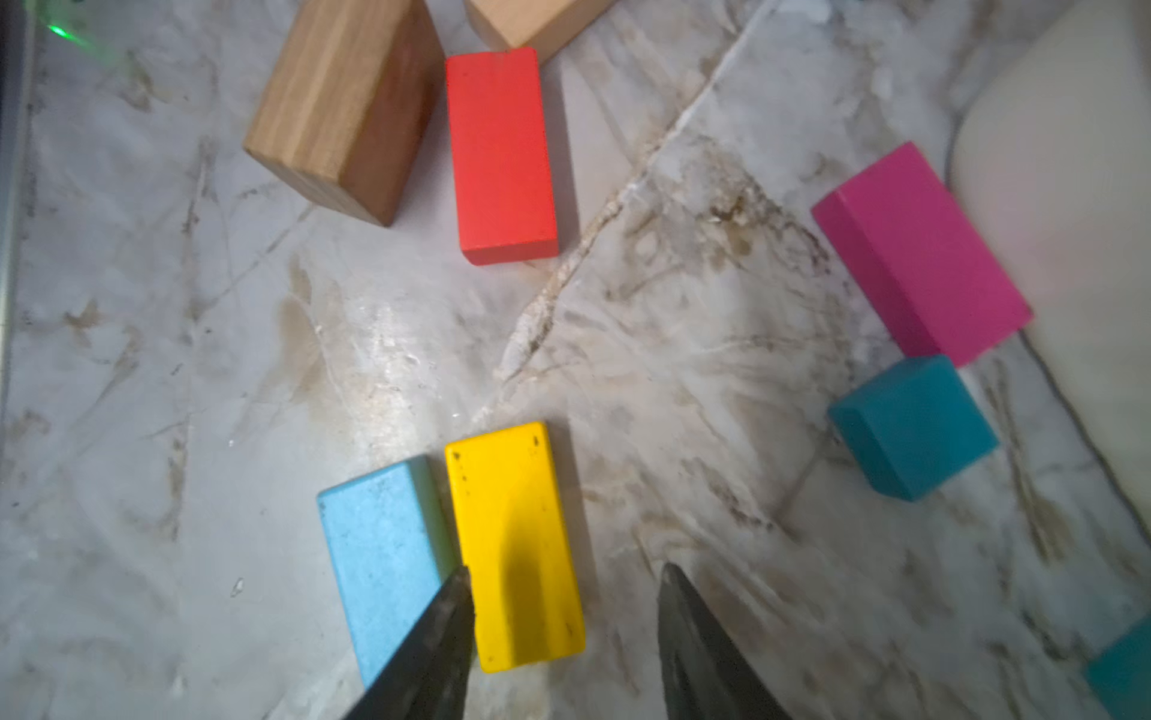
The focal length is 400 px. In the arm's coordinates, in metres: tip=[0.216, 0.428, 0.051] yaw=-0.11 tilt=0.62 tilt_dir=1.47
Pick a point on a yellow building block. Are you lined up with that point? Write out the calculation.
Yellow building block: pixel (501, 468)
Spot straight below the gripper: (569, 564)
Offset right in the image ≈ -0.020 m
Offset up in the image ≈ 0.024 m
Image right, in the arm's axes = (cos(yaw), sin(yaw)) = (cos(-0.11), sin(-0.11)) = (0.994, -0.110)
Image up, in the arm's axes = (-sin(yaw), cos(yaw)) = (0.110, 0.994)
Move = offset right * image right + offset up * image up = -0.020 * (0.994, -0.110) + 0.024 * (0.110, 0.994) = (-0.017, 0.026) m
Target = tip + move = (0.216, 0.428) + (-0.017, 0.026) = (0.199, 0.454) m
Length of the move = sqrt((-0.017)^2 + 0.026^2) = 0.031 m
Lined up (within 0.02 m)? 0.031 >= 0.02, so no
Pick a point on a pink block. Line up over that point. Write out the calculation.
Pink block: pixel (937, 286)
Spot straight below the gripper: (569, 564)
Offset right in the image ≈ 0.106 m
Offset up in the image ≈ 0.073 m
Image right, in the arm's axes = (cos(yaw), sin(yaw)) = (cos(-0.11), sin(-0.11)) = (0.994, -0.110)
Image up, in the arm's axes = (-sin(yaw), cos(yaw)) = (0.110, 0.994)
Move = offset right * image right + offset up * image up = 0.106 * (0.994, -0.110) + 0.073 * (0.110, 0.994) = (0.113, 0.061) m
Target = tip + move = (0.216, 0.428) + (0.113, 0.061) = (0.329, 0.489) m
Length of the move = sqrt(0.113^2 + 0.061^2) = 0.128 m
Lined up before the move (within 0.02 m)? 0.128 >= 0.02, so no
